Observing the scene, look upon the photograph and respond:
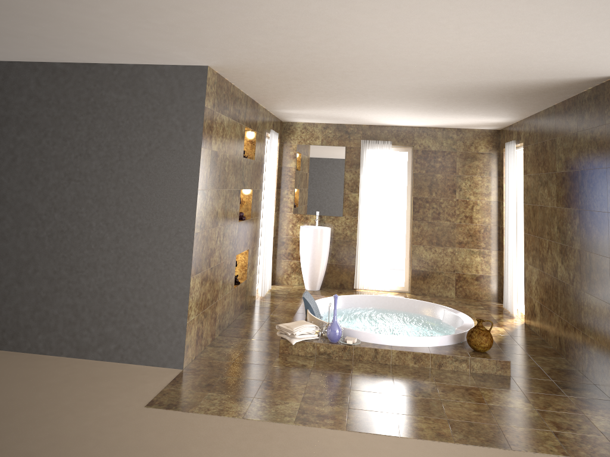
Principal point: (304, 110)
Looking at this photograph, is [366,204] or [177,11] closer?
[177,11]

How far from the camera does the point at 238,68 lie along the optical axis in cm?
454

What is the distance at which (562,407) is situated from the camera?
377 cm

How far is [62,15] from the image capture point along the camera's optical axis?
129 inches

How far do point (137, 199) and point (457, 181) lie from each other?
16.5 feet

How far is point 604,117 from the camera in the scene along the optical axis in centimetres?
427

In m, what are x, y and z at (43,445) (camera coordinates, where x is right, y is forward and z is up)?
(-1.46, 2.88, -1.88)

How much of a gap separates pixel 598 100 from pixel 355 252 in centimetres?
443

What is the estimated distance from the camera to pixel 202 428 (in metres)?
3.18

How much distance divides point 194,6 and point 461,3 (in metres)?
1.49

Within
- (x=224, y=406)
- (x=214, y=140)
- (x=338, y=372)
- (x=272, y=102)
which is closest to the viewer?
(x=224, y=406)

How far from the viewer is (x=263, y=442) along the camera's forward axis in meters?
3.04

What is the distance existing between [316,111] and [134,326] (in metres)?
3.57

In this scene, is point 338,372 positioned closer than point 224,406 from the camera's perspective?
No

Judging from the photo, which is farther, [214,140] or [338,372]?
[214,140]

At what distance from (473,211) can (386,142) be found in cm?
163

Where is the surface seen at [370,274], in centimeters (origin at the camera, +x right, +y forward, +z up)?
(98, 766, -245)

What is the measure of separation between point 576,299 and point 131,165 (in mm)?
4191

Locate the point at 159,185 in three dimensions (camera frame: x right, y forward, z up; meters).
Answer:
(-1.23, 4.38, -0.64)

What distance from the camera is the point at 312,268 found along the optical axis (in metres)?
7.44

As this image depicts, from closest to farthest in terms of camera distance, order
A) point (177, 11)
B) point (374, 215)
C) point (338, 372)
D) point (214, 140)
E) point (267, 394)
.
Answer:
point (177, 11)
point (267, 394)
point (338, 372)
point (214, 140)
point (374, 215)

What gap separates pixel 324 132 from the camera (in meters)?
8.12

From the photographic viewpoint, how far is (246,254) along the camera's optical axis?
621 cm
